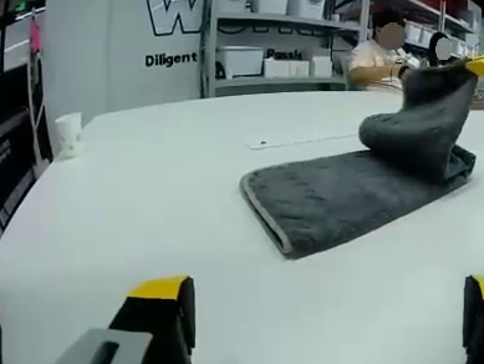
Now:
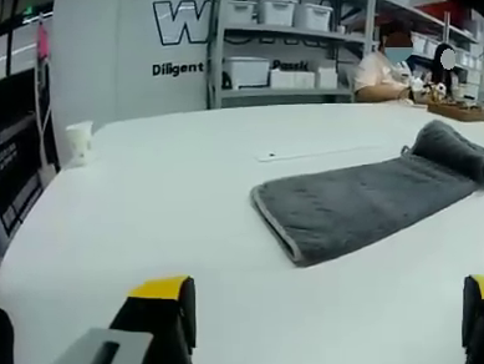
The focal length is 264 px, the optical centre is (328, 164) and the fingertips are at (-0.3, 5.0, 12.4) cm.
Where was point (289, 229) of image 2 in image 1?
[279, 220]
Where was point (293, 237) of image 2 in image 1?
[283, 227]
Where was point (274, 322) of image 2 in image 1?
[264, 318]
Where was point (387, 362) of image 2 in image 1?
[383, 362]
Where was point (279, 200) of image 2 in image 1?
[269, 188]
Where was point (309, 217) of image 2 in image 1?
[300, 206]
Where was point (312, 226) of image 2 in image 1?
[303, 216]
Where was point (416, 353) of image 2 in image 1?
[413, 353]
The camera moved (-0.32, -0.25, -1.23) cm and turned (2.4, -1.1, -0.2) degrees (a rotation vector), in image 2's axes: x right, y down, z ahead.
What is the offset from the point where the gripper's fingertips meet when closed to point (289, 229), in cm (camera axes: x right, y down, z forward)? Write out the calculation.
In image 1: (279, 220)
Lens distortion: small
Without the rotation = (279, 220) rotated by (-2.4, 1.1, 0.2) degrees = (284, 231)
Parallax in x = 284 - 289 = -5 px, too small to triangulate
Estimated depth ~ 27.5 cm
Right of the camera ~ -4.2 cm
Down from the camera ~ 7.0 cm
Offset = (right, down, depth) - fingertips = (-4.2, 7.0, 27.5) - (-0.3, 5.0, 12.4) = (-3.9, 2.0, 15.1) cm
Would the fingertips close on that exact spot? no
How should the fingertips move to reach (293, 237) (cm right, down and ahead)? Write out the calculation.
In image 1: (283, 227)
Lens distortion: small
Without the rotation = (283, 227) rotated by (-2.4, 1.1, 0.2) degrees = (287, 238)
Parallax in x = 287 - 293 = -6 px, too small to triangulate
Estimated depth ~ 26.2 cm
Right of the camera ~ -3.6 cm
Down from the camera ~ 7.4 cm
Offset = (right, down, depth) - fingertips = (-3.6, 7.4, 26.2) - (-0.3, 5.0, 12.4) = (-3.3, 2.4, 13.8) cm
Would the fingertips close on that exact spot? no
